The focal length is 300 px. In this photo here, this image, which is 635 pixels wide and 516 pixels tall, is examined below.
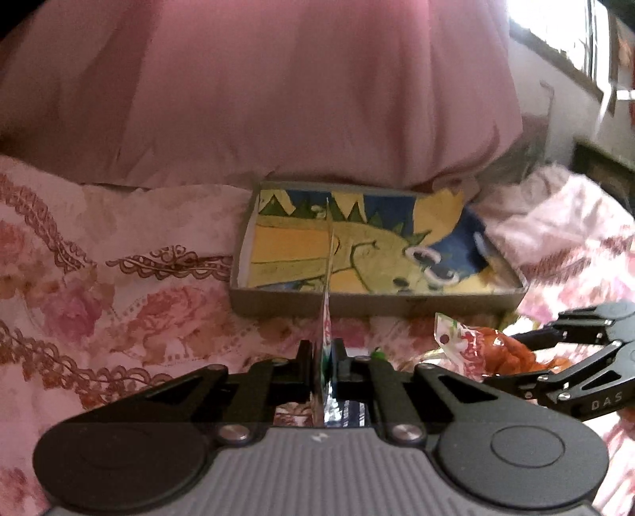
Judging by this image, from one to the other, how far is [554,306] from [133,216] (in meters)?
0.66

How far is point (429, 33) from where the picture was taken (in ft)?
1.31

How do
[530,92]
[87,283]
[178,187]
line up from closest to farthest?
1. [87,283]
2. [178,187]
3. [530,92]

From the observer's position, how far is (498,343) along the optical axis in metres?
0.19

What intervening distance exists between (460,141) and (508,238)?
273mm

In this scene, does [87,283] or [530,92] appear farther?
[530,92]

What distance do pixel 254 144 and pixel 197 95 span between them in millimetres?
169

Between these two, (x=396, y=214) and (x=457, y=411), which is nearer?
(x=457, y=411)

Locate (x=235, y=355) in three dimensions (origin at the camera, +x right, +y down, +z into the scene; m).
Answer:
(-0.077, 0.073, 0.249)

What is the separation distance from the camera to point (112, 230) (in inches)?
14.26

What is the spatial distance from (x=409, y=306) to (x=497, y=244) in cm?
21.3

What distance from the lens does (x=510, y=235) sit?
0.39 m

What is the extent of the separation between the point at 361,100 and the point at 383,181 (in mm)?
183

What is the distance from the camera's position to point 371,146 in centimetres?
56.9

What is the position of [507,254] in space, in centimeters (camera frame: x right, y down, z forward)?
(28.3, -3.1, 38.1)

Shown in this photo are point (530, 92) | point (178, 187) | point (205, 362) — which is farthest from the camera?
point (530, 92)

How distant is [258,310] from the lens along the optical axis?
284 mm

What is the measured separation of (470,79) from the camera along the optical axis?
45.8cm

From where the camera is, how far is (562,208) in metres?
0.46

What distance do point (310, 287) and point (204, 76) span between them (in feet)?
1.62

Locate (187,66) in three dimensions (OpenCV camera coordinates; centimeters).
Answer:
(-26.9, -41.7, 43.4)

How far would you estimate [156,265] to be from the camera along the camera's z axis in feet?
0.97

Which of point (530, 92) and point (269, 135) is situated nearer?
point (269, 135)
